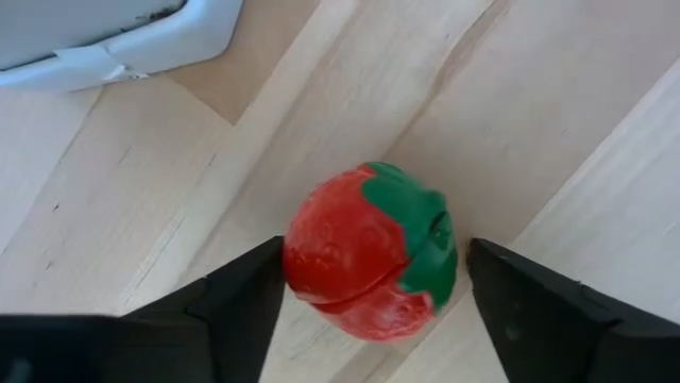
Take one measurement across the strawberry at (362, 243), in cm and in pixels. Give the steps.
Physical size ≈ 3.9 cm
Edge pixels: (300, 207), (450, 295)
Apparent size = √((450 − 300)² + (295 − 207)²) = 174 px
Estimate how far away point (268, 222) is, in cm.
10.8
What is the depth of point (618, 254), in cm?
9.8
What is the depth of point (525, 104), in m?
0.098
